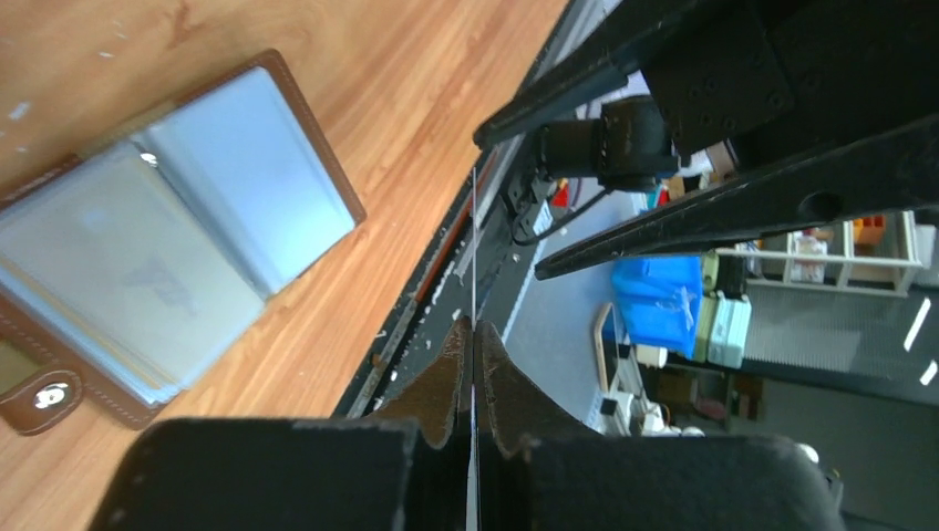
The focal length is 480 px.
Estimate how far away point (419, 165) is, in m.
0.358
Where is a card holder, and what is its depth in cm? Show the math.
Position in the image: (161, 232)
Endpoints: (93, 147), (211, 365)
Size in pixels = √((211 - 93)² + (365 - 147)²) = 248 px
Physical size ≈ 10.3 cm
Distance = focal length × physical size / size in pixels = 480 × 10.3 / 248 = 19.9 cm
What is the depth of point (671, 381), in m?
4.450
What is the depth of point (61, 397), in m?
0.164
